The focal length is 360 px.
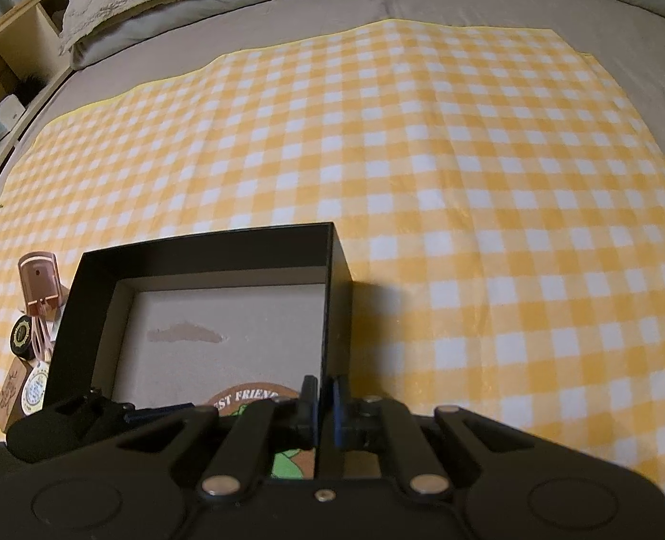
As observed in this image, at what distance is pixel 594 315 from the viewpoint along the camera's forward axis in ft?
0.623

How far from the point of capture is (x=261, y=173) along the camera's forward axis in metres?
0.314

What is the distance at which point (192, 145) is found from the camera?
366mm

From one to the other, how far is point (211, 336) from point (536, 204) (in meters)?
0.264

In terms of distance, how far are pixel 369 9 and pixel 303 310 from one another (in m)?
0.524

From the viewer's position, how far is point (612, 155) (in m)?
0.248

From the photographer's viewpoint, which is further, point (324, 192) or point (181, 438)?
point (324, 192)

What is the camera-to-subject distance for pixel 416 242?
244 mm

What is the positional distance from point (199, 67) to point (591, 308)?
600 millimetres

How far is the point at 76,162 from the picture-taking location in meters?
0.429

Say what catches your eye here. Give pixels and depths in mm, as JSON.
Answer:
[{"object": "small black round tin", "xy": [24, 337], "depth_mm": 265}, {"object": "rose-gold eyelash curler", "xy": [39, 284], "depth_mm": 233}]

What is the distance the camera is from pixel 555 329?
19.3 centimetres

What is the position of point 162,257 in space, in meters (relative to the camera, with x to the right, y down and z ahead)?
(-0.108, -0.010, 0.209)

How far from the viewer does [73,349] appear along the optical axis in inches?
7.94

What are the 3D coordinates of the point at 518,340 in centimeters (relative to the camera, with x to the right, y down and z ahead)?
(11.6, 4.2, 19.6)

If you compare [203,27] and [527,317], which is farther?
[203,27]

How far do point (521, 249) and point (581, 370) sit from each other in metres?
0.094

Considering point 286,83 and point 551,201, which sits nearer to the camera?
point 551,201
